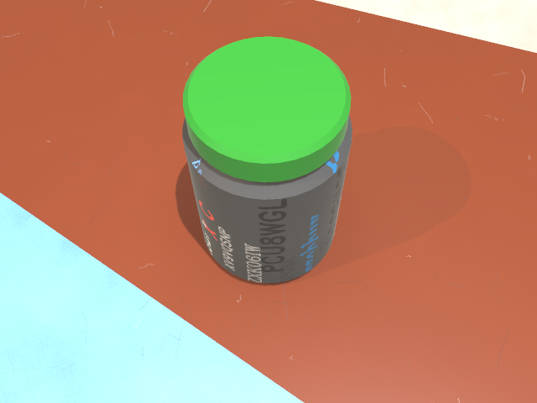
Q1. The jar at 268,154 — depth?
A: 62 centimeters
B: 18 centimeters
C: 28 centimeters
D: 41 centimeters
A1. B

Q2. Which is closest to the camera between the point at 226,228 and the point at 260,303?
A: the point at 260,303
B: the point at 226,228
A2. B

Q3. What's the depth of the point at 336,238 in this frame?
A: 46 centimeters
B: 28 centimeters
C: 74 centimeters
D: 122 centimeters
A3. B

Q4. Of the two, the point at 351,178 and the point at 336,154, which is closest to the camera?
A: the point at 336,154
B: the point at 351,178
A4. A

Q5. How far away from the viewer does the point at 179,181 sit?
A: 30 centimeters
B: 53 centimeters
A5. A

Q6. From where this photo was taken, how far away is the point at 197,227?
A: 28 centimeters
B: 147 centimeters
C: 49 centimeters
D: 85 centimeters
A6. A

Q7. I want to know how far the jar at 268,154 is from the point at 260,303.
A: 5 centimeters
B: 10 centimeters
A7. B

